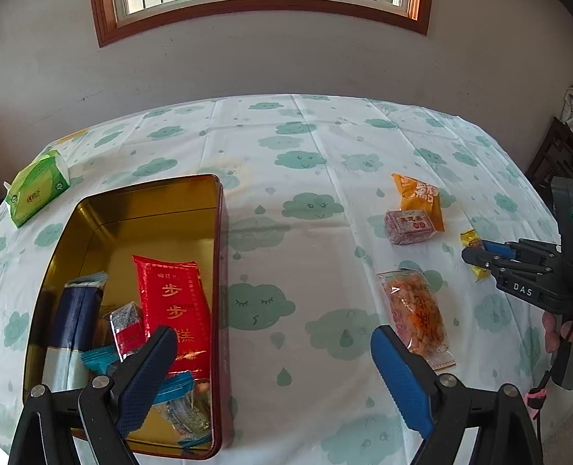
The point at [431, 244] sits twenty-six centimetres from the camera.
The point at [108, 342] and the point at [343, 403] are twenty centimetres apart.
The depth of the point at [81, 120] is ninety-six centimetres.
